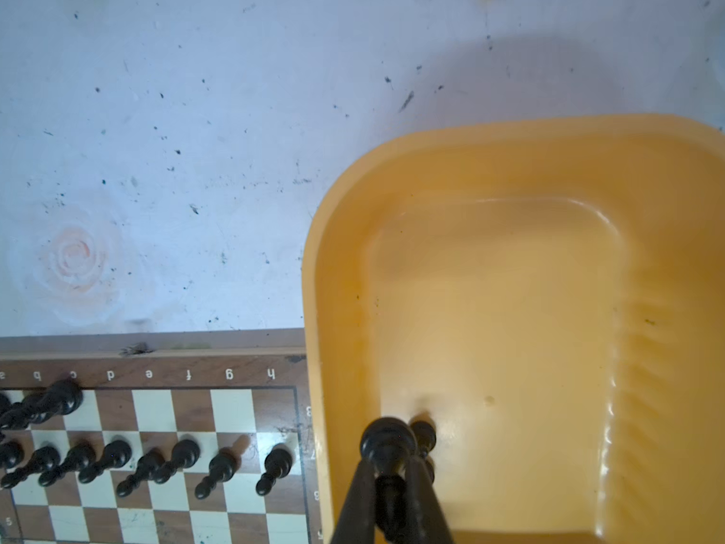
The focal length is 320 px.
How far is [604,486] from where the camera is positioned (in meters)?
0.17

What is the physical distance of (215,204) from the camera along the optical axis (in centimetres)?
19.8

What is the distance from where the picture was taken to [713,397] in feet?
0.36

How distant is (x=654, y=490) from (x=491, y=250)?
0.14 m

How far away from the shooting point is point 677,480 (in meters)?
0.13

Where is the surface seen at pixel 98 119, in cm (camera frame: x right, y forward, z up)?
(-15.1, 20.6, 8.2)

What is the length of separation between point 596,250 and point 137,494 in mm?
307

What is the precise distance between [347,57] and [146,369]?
0.661 ft

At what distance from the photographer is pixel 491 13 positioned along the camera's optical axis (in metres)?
0.16

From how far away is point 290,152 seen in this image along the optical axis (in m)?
0.19

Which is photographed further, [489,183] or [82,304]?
[82,304]

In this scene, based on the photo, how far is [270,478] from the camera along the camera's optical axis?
0.575 ft

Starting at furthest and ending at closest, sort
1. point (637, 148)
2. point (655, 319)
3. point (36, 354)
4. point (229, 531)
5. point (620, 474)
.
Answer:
point (36, 354)
point (229, 531)
point (620, 474)
point (655, 319)
point (637, 148)

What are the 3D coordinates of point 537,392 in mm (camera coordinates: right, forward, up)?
(99, 169, -64)

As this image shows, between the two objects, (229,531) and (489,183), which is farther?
(229,531)

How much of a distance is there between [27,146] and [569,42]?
30.8 cm

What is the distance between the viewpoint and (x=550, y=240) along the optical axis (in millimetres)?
160
